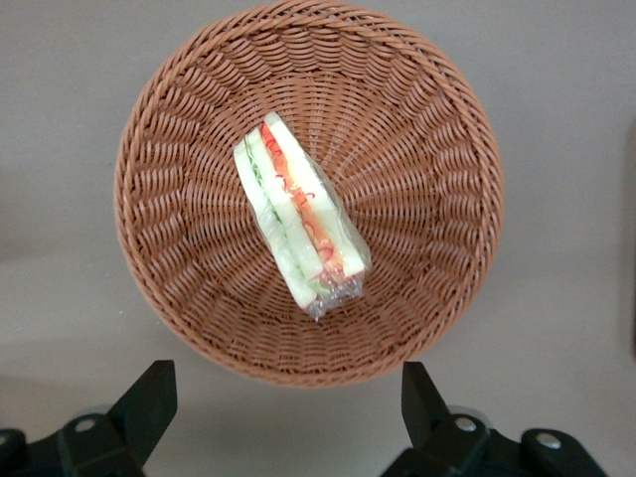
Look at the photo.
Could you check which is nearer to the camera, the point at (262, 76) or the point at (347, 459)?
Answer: The point at (262, 76)
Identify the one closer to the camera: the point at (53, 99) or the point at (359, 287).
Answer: The point at (359, 287)
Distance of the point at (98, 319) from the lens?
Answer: 37 centimeters
